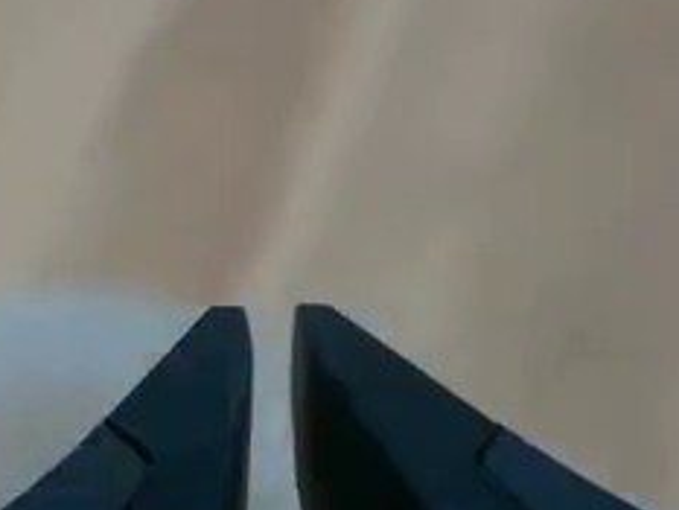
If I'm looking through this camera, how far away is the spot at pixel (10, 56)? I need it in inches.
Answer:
9.4in
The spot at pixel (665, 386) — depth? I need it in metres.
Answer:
0.207m
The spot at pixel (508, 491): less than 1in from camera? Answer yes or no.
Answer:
no
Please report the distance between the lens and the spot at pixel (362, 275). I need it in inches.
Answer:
8.5in
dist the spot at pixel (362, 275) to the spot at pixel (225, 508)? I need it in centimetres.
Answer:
15.0cm
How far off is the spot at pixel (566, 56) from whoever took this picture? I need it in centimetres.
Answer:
24.1cm
